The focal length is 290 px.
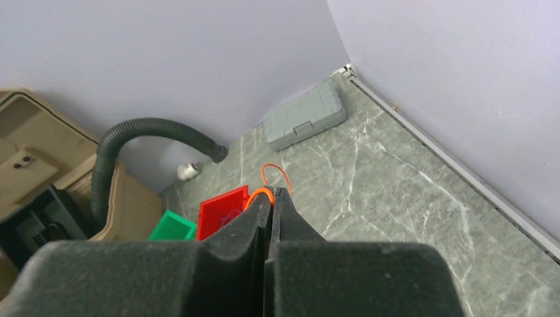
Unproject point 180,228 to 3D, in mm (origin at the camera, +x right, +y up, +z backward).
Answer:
(-247, -169, -673)

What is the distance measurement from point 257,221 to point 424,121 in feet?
1.847

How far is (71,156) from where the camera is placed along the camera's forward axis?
0.709 metres

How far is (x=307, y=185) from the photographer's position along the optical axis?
2.006 ft

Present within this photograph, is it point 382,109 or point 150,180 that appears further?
point 150,180

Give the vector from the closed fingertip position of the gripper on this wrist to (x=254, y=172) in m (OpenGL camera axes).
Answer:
(-0.070, -0.019, -0.562)

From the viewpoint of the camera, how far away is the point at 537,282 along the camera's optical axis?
356 millimetres

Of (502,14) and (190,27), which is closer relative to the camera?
(502,14)

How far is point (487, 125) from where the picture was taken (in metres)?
0.391

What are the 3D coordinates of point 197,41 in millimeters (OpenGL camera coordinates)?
(-195, 257, -636)

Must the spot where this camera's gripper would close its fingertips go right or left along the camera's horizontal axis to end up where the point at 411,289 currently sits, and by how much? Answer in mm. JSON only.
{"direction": "right", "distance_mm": 19}

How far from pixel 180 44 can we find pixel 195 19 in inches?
2.49

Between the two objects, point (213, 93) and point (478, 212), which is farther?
point (213, 93)

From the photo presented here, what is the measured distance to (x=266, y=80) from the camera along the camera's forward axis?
0.749 metres

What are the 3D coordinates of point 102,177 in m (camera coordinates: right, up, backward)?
(-0.431, -0.047, -0.669)

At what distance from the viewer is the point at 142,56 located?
61.9cm

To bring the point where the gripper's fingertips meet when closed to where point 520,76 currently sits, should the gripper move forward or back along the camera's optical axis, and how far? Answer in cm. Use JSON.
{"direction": "forward", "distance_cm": 14.1}

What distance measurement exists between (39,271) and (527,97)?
0.396 metres

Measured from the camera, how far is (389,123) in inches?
23.79

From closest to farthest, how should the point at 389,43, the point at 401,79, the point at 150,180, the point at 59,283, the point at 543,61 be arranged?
the point at 59,283 → the point at 543,61 → the point at 389,43 → the point at 401,79 → the point at 150,180

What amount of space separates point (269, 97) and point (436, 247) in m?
0.538

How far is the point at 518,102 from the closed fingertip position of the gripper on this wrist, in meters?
0.322

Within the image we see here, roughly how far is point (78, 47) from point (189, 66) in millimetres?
216

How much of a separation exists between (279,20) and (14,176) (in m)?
0.727

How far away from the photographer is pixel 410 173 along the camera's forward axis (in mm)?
519

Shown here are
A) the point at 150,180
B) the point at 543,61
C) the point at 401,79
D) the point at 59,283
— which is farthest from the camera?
the point at 150,180

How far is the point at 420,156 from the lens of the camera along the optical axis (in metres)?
0.528
